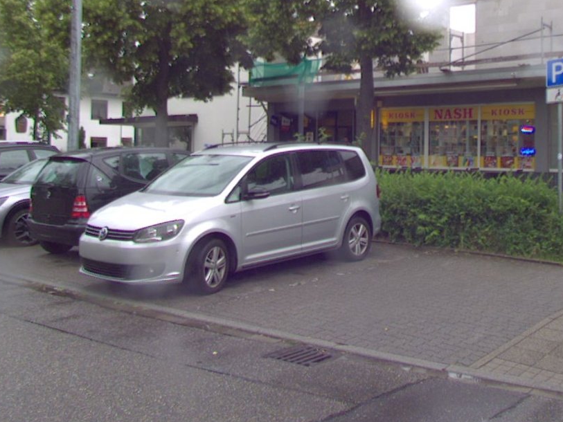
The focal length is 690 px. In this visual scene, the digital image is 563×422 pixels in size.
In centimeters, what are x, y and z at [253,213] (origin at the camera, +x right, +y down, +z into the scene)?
(-31, 2, 814)

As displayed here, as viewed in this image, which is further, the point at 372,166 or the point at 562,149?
the point at 562,149

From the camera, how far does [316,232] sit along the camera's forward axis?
8.94 metres

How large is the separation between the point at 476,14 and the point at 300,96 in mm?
7124

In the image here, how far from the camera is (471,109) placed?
22.1 metres

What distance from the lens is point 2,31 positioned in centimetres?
2902

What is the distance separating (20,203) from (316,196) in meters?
4.10

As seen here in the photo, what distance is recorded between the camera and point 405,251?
10.8m

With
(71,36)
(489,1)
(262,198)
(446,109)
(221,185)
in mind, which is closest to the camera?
(262,198)

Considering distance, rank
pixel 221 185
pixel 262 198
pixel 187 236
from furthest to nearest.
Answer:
pixel 221 185, pixel 262 198, pixel 187 236

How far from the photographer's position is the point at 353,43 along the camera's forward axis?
1642 centimetres

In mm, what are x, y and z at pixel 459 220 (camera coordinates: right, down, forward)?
(2717, 144, 10414)

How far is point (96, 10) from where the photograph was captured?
20.1 metres

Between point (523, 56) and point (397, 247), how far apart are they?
11.0 m

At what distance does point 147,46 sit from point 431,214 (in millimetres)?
13214

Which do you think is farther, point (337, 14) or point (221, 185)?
point (337, 14)

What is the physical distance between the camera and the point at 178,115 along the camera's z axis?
38.5 m

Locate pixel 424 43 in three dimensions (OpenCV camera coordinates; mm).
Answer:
(3306, -3745, 15476)

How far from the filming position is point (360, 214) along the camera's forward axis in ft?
32.9

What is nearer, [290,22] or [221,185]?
[221,185]

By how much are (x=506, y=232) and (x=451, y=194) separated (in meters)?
1.03

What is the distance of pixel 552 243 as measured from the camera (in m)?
9.73

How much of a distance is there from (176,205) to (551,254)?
5357 mm
